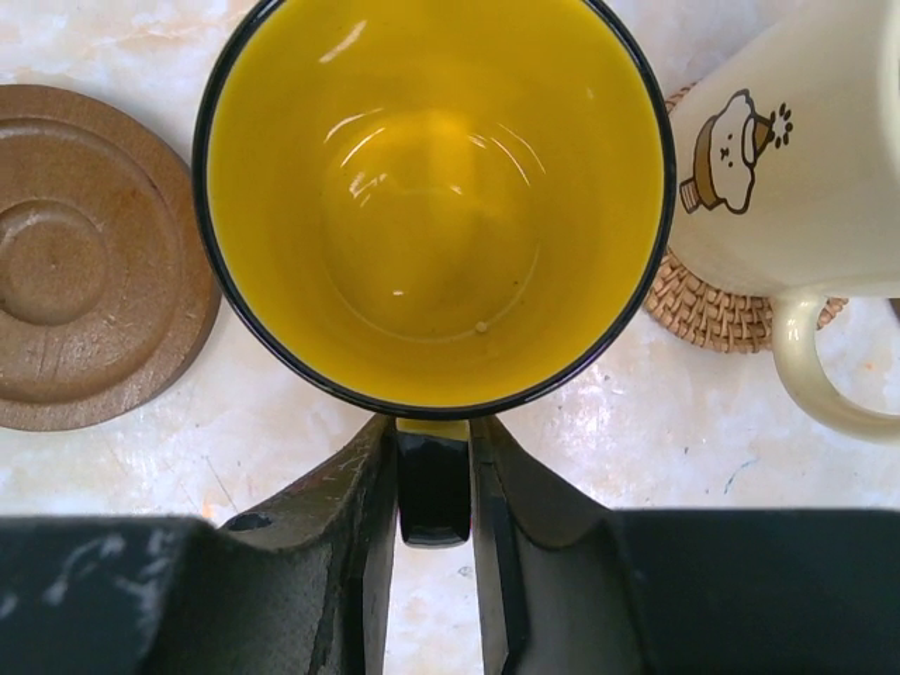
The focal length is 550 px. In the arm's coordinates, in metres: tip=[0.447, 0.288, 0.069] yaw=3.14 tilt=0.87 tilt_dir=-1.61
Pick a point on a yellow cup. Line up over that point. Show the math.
Yellow cup: at (436, 182)
Going straight down, the gripper lands at: (436, 416)
Gap right in the image ≈ 0.000 m
Gap up in the image ≈ 0.062 m
Image right, in the arm's axes = (cos(yaw), sin(yaw)) = (cos(3.14), sin(3.14)) = (-1.000, 0.002)
Image up, in the arm's axes = (-sin(yaw), cos(yaw)) = (-0.002, -1.000)
Move = gap right · image right + gap up · image up = 0.000 · (-1.000, 0.002) + 0.062 · (-0.002, -1.000) = (0.000, -0.062) m
Goal = tip + move = (0.447, 0.288) + (0.000, -0.062) = (0.447, 0.226) m
Length of the move = √(0.000² + (-0.062)²) = 0.062 m
Lined up already (within 0.02 m)? 0.062 ≥ 0.02, so no
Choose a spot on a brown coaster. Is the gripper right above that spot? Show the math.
Brown coaster: at (110, 294)
Going straight down, the gripper lands at: (436, 416)
Gap right in the image ≈ -0.105 m
Gap up in the image ≈ 0.035 m
Image right, in the arm's axes = (cos(yaw), sin(yaw)) = (cos(3.14), sin(3.14)) = (-1.000, 0.002)
Image up, in the arm's axes = (-sin(yaw), cos(yaw)) = (-0.002, -1.000)
Move = gap right · image right + gap up · image up = -0.105 · (-1.000, 0.002) + 0.035 · (-0.002, -1.000) = (0.105, -0.035) m
Goal = tip + move = (0.447, 0.288) + (0.105, -0.035) = (0.552, 0.253) m
Length of the move = √(0.105² + (-0.035)²) = 0.111 m
Lined up (within 0.02 m)? 0.111 ≥ 0.02, so no
